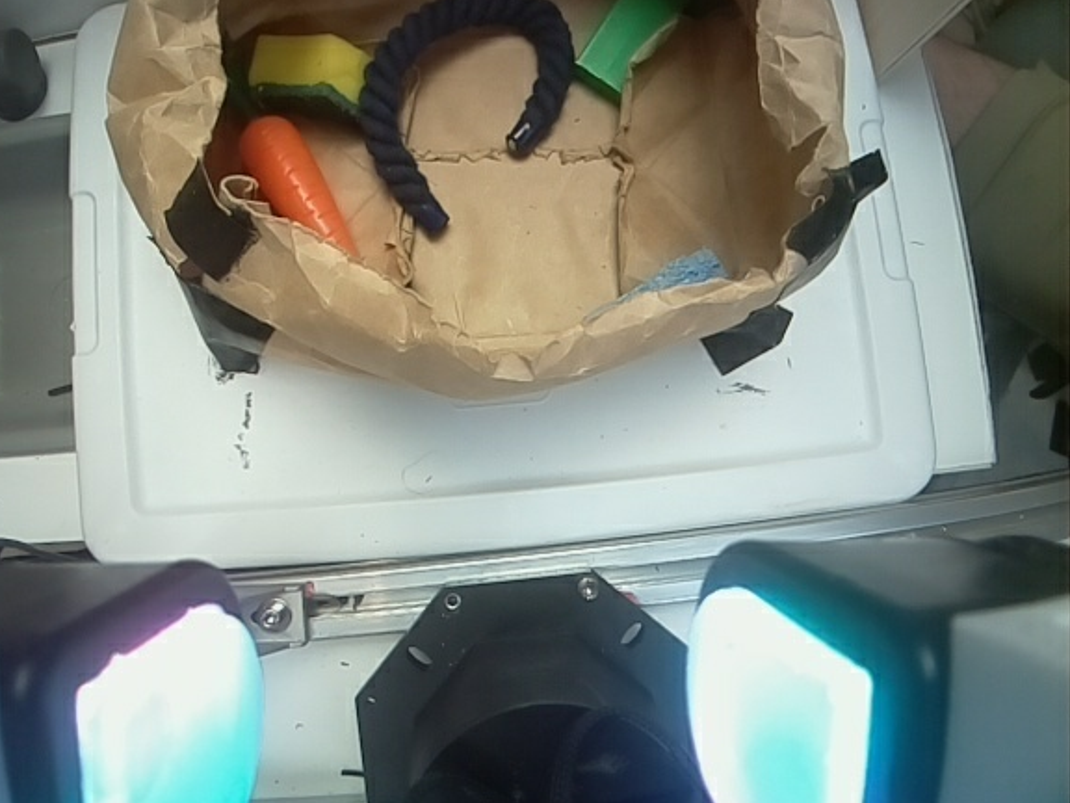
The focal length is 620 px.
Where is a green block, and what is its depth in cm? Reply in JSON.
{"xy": [651, 4], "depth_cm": 28.1}
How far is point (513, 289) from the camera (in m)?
0.292
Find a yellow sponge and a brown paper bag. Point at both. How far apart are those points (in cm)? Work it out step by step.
Yellow sponge: pixel (300, 69), depth ≈ 26.9 cm
Brown paper bag: pixel (721, 144), depth ≈ 29.0 cm
Gap across the image ≈ 20.0 cm
Depth gap = 29.0 - 26.9 = 2.1 cm
Straight-line distance = √(gap across the image² + depth gap²) = √(20.0² + 2.1²) = 20.1 cm
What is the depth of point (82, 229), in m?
0.300
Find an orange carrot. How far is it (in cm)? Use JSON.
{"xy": [275, 153], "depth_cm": 27.6}
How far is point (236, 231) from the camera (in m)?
0.174
